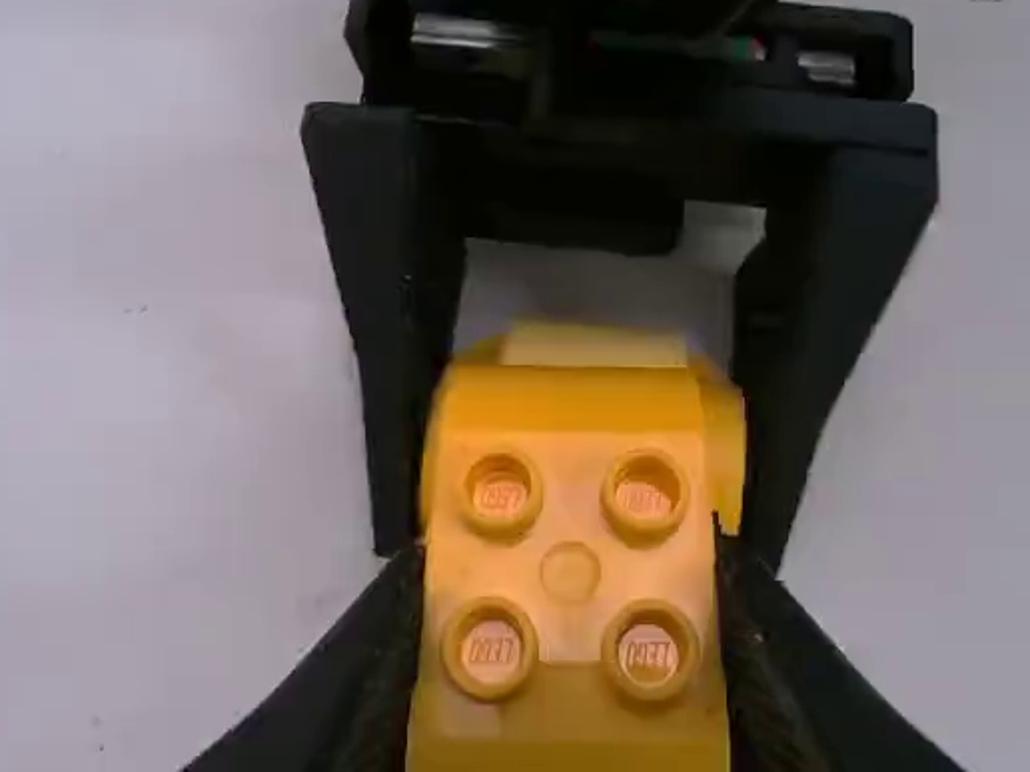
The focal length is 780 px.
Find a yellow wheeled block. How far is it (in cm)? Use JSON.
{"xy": [583, 457], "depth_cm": 9.0}
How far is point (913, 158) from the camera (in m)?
0.127
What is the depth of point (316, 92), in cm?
23.8
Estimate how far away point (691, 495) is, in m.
0.088
